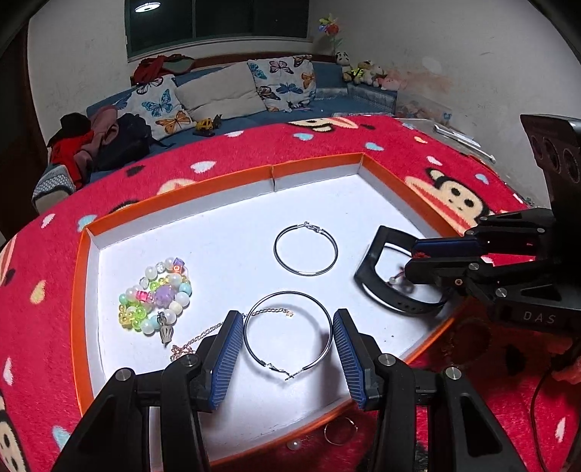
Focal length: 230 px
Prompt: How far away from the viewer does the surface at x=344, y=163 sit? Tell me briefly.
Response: The surface at x=344, y=163 appears at a camera distance of 9.8 inches.

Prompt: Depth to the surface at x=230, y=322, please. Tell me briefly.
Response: The distance from the camera to the surface at x=230, y=322 is 4.1 inches.

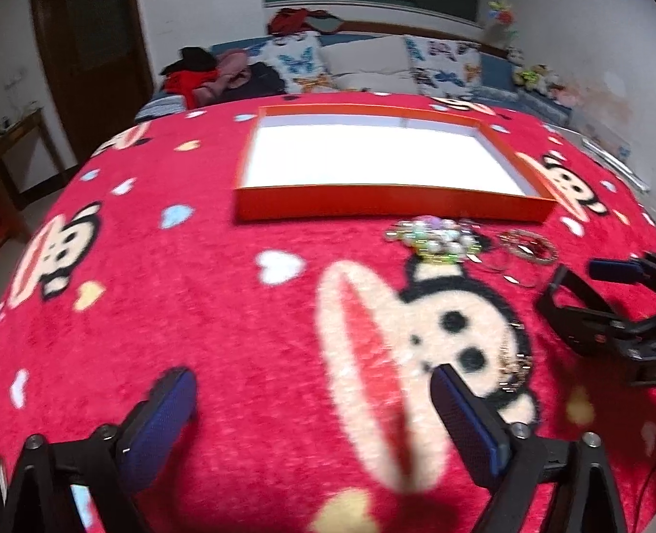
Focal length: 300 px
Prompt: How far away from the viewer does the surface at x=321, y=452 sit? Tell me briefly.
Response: The surface at x=321, y=452 appears at a camera distance of 4.7 inches.

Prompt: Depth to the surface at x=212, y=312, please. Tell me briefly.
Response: The distance from the camera to the surface at x=212, y=312 is 6.7 inches.

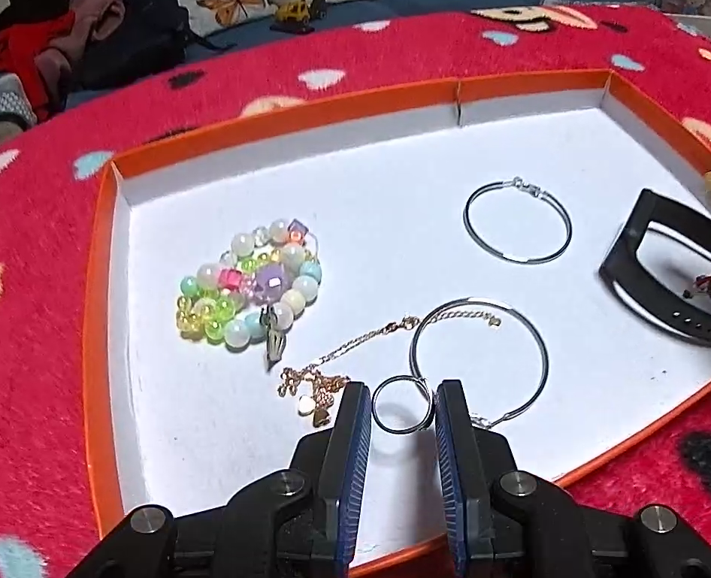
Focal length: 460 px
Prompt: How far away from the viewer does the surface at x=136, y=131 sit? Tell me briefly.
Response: The surface at x=136, y=131 appears at a camera distance of 10.6 inches.

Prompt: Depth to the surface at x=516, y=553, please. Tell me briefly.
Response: The distance from the camera to the surface at x=516, y=553 is 2.5 inches.

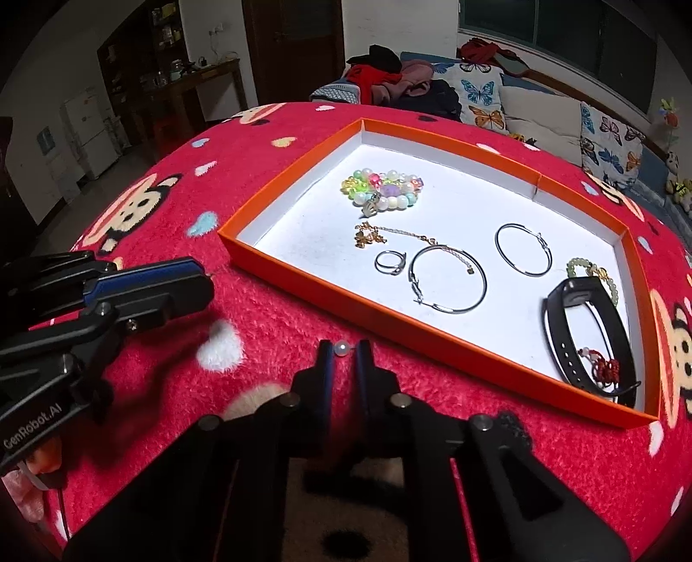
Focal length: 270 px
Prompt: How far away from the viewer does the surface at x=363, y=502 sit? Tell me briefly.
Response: The surface at x=363, y=502 appears at a camera distance of 3.2 inches.

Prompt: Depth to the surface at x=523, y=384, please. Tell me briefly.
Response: The distance from the camera to the surface at x=523, y=384 is 3.7 inches.

